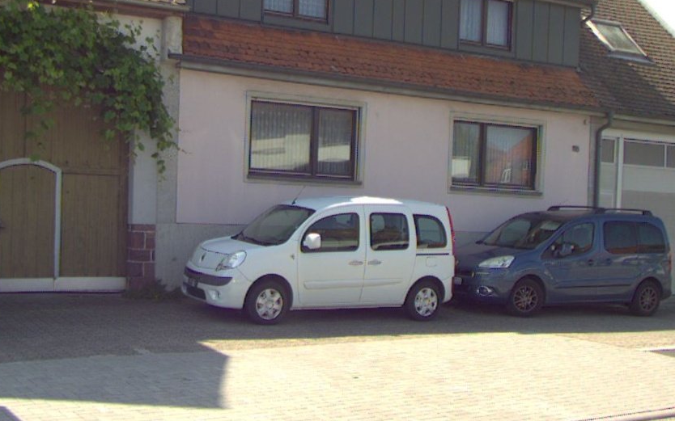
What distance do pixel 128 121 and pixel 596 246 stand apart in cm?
828

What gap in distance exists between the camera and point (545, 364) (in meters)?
9.18

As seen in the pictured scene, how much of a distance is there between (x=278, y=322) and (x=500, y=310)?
4.39m

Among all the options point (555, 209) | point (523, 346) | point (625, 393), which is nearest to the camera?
point (625, 393)

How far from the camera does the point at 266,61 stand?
13.4 metres

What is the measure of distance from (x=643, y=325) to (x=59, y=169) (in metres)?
9.39

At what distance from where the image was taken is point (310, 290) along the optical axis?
11471 mm

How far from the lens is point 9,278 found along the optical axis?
1180 cm

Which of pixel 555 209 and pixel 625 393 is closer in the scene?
pixel 625 393

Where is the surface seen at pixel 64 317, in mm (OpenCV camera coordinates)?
(-3540, 1340, 9918)

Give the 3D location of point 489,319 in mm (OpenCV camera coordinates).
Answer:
(2269, 1609, 12566)

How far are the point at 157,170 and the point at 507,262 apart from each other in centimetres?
598

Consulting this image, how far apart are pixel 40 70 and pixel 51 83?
923 mm

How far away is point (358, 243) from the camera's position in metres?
11.8

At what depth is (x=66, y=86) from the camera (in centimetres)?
1152

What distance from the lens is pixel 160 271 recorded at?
12.8m

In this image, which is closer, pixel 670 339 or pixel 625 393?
pixel 625 393

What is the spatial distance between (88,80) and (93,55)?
405 mm

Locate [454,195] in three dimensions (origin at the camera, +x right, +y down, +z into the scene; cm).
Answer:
(222, -27, 1599)

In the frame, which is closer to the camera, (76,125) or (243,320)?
(243,320)

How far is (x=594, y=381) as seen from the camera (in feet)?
27.6

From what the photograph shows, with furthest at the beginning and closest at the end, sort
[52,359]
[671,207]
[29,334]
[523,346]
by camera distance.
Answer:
[671,207], [523,346], [29,334], [52,359]

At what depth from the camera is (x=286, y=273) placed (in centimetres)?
1117
